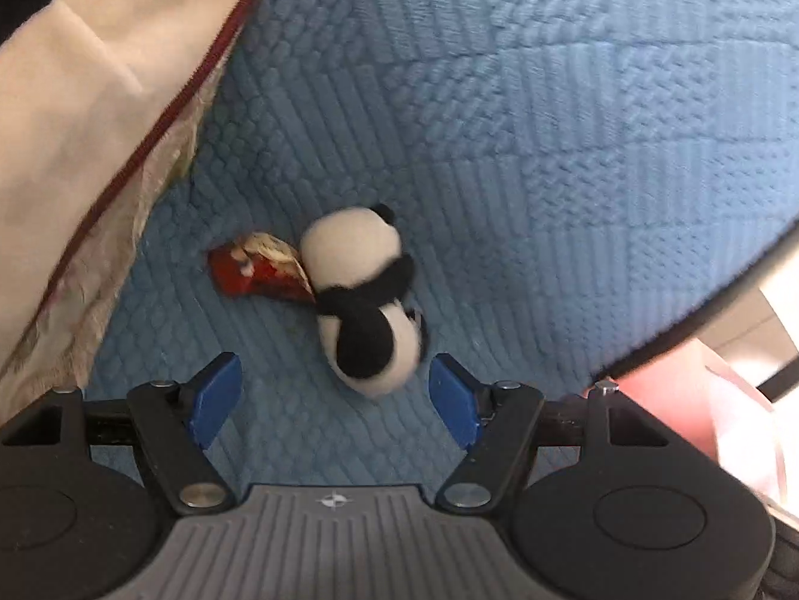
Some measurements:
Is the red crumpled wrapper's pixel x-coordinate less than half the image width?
yes

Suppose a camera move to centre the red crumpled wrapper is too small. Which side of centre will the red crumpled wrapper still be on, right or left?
left

